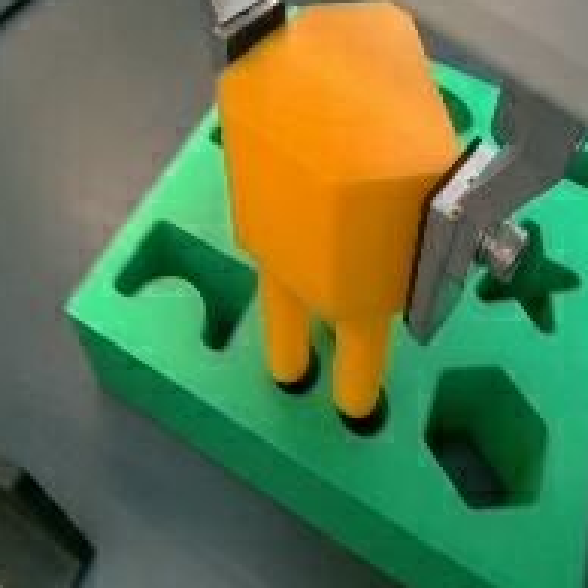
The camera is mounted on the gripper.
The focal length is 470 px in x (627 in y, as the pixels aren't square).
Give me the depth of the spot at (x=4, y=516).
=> 21.8 cm.
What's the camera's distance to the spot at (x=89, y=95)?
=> 36.7 cm.
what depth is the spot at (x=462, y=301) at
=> 22.3 cm.
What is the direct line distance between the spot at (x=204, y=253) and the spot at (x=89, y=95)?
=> 19.3 cm.
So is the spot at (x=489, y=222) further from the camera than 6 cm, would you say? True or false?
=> True.
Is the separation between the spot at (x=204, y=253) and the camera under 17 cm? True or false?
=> False.
